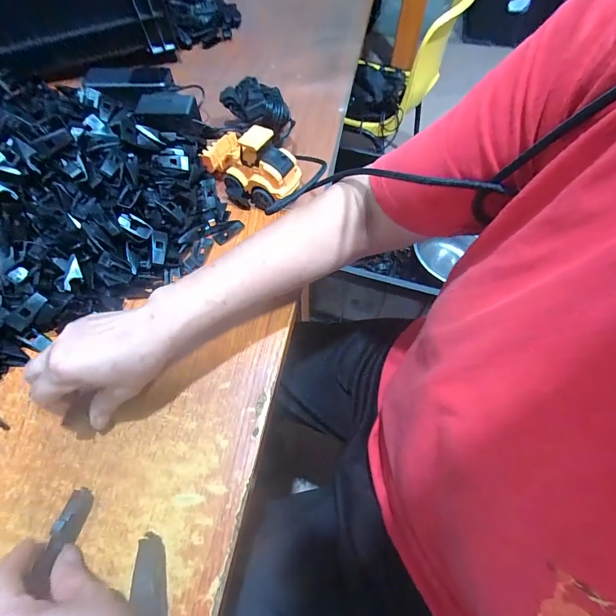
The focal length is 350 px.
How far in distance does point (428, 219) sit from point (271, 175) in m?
0.229

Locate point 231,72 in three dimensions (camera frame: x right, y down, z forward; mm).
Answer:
(-149, -459, 679)

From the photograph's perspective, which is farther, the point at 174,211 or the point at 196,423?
the point at 174,211

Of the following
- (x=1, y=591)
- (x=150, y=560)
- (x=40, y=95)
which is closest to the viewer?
(x=1, y=591)

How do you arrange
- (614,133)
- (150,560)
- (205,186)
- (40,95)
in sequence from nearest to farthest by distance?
(614,133)
(150,560)
(205,186)
(40,95)

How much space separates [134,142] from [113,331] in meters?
0.269

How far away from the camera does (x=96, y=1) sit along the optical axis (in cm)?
60.2

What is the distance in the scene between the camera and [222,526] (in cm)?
30.1

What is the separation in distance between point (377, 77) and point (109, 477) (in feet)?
4.151

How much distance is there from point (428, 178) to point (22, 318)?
0.404 meters

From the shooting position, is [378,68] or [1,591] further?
[378,68]

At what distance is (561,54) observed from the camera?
0.180m

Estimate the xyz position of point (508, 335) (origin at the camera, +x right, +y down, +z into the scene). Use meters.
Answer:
(0.122, 0.017, 0.213)

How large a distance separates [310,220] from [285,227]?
2.6 centimetres

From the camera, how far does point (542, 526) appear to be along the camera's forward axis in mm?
180

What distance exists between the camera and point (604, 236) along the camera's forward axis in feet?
0.560

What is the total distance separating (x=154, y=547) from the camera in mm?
287

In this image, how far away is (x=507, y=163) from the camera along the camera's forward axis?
0.209 metres

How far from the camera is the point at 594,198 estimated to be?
17.6 centimetres

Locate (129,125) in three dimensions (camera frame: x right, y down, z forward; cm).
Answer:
(-21.9, -22.5, 42.9)

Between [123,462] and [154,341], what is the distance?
0.129 metres

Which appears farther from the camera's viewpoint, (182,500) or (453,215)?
(182,500)

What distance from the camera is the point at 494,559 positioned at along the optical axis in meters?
0.206
